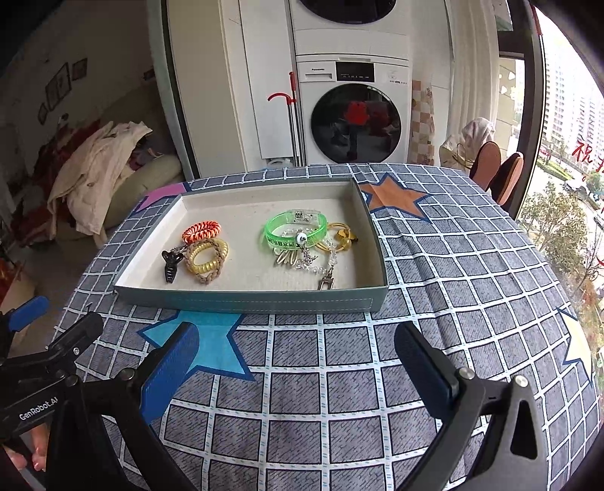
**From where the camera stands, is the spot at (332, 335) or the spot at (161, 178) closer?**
the spot at (332, 335)

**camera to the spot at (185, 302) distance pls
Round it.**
20 centimeters

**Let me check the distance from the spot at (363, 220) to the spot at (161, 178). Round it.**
98 centimeters

